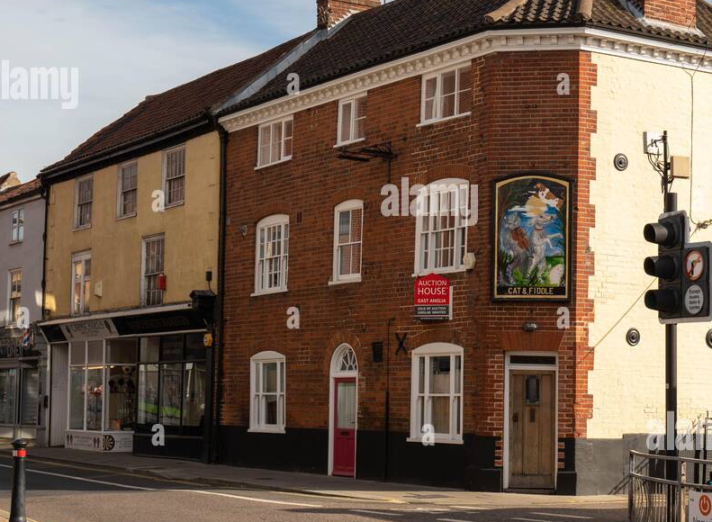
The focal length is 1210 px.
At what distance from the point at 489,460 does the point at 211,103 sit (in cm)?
1499

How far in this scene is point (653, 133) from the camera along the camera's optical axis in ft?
76.4

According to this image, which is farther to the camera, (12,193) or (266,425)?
(12,193)

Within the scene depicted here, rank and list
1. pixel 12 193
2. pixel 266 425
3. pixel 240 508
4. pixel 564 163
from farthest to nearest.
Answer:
pixel 12 193, pixel 266 425, pixel 564 163, pixel 240 508

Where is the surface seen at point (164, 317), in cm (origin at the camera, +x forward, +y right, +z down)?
(3284, -514, 151)

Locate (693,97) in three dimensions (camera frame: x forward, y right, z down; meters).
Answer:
(23.87, 6.78, -3.28)

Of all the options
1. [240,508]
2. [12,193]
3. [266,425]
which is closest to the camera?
[240,508]

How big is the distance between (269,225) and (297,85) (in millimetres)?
3460

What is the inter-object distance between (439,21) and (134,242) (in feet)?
43.1

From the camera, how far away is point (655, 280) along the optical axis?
22.5m

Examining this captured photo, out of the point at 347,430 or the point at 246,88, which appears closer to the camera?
the point at 347,430

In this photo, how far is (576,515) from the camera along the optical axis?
60.1ft

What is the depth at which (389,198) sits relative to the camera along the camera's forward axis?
25269 millimetres

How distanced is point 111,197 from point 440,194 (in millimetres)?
15687

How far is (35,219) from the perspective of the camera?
41912 mm

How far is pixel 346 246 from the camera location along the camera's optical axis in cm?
2654

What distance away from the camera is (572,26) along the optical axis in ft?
74.0

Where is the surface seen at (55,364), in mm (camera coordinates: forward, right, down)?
(40128, -9791, 3389)

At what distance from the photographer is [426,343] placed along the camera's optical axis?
23766 millimetres

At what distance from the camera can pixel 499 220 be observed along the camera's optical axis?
890 inches

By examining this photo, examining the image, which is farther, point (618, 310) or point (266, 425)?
point (266, 425)

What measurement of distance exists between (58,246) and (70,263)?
1228 mm

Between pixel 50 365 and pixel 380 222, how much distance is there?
1871 cm
